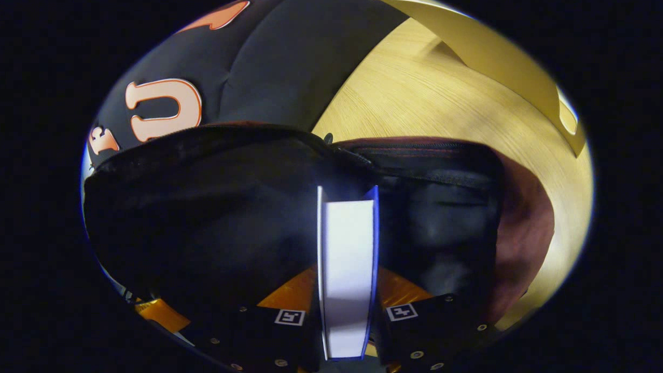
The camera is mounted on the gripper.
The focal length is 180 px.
The spot at pixel (340, 293) is at a depth of 8.8 cm.
Taking depth into account, the spot at pixel (394, 281) and the spot at pixel (425, 203) are 11.3 cm apart.
The real-world distance between the spot at pixel (275, 96) and the spot at pixel (340, 293) is approximately 52.9 cm.
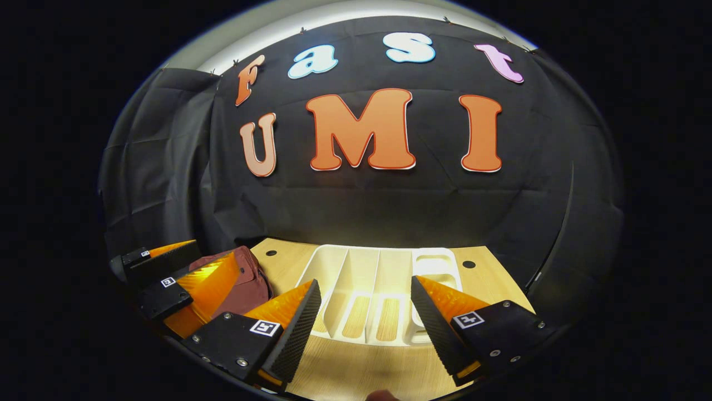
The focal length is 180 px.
The spot at pixel (302, 98) is at a depth of 61.3 cm.
Taking depth into account, the spot at pixel (332, 83) and the spot at pixel (231, 172) are 73.7 cm apart.
The real-world distance between the spot at pixel (302, 98) and the spot at pixel (374, 185) is approximately 52.0 cm.
